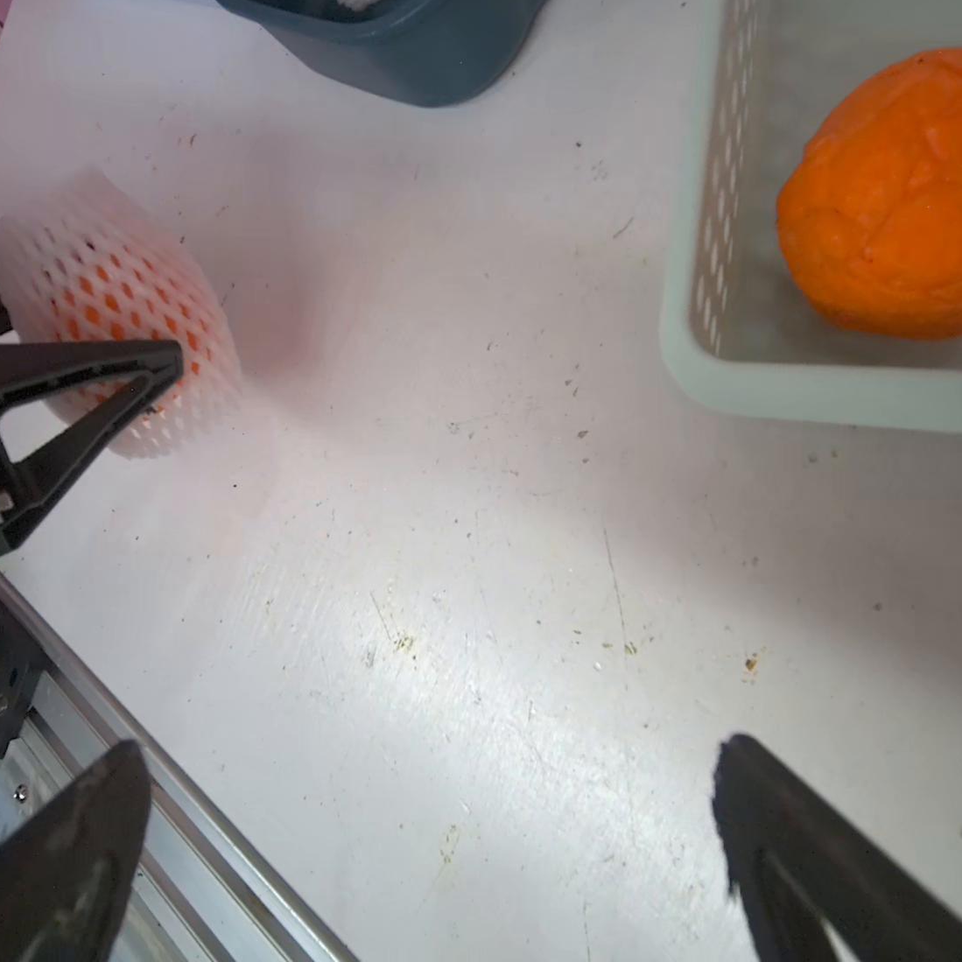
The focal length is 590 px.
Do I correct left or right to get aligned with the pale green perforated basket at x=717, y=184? I'm going with right.
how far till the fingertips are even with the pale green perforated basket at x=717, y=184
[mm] 107mm along the approach axis.
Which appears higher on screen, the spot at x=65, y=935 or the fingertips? The fingertips are higher in the 2D image.
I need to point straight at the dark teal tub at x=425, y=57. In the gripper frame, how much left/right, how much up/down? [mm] Move the gripper 7mm left and 109mm up.
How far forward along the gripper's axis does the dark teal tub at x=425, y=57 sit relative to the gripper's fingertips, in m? 0.215m ahead.
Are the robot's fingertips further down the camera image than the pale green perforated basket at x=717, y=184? Yes.
